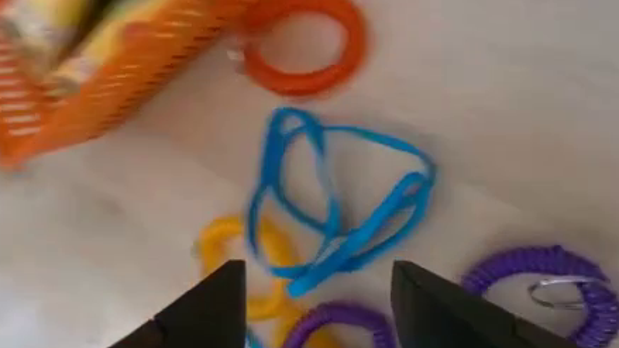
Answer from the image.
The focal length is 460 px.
Tell me the gap between the fingertips and the purple coil near 554,261. (Unit: cm) No need to be exact.
around 10 cm
Report fingertip-to-orange basket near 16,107 range. (Unit: cm) No need to be exact.
around 19 cm
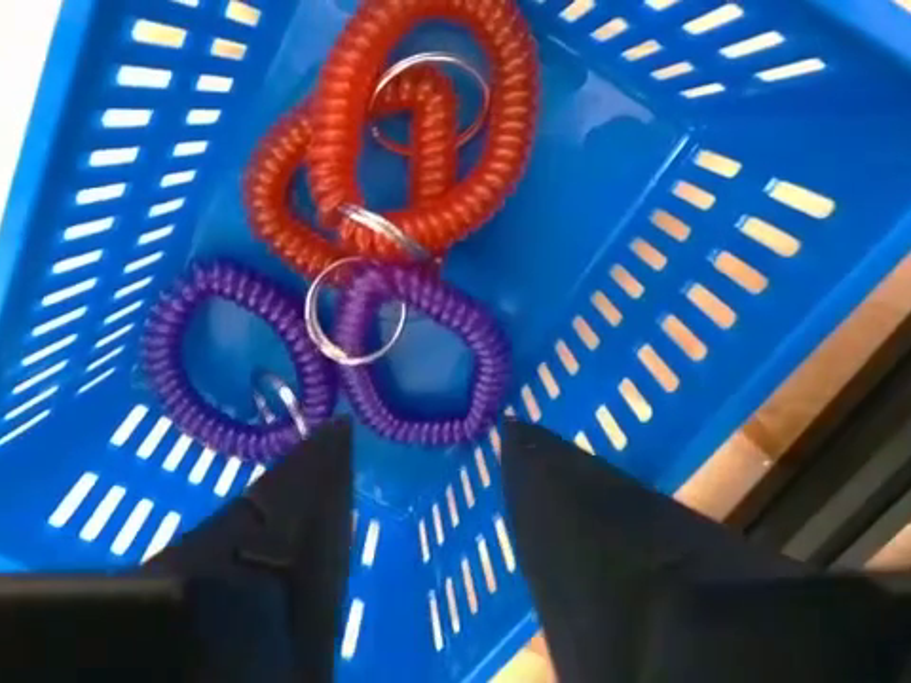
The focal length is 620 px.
Tell me the gap between the fingertips and the purple coil near 259,443. (Unit: cm) No need to be exact.
around 6 cm
Report fingertip-to-blue basket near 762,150 range. (Unit: cm) No need to be exact.
around 8 cm
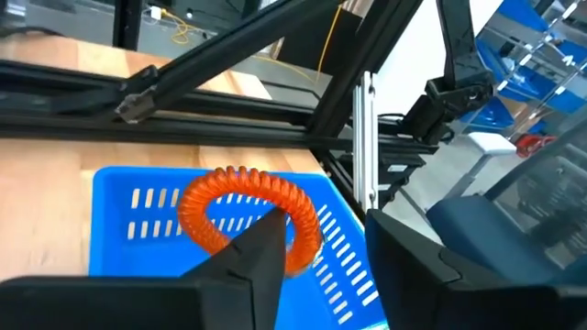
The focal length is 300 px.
Tell me the gap between the fingertips and the blue basket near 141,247. (Unit: cm) No need to be exact.
around 15 cm
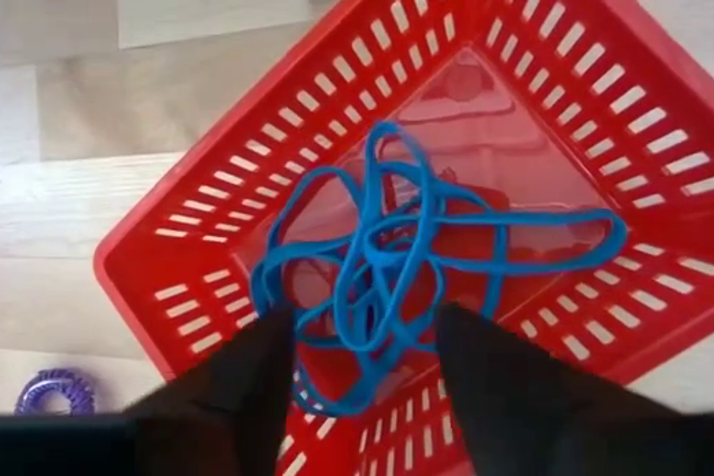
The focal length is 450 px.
Tell me the gap between the fingertips and the purple coil. (Unit: cm) No need to be exact.
around 17 cm
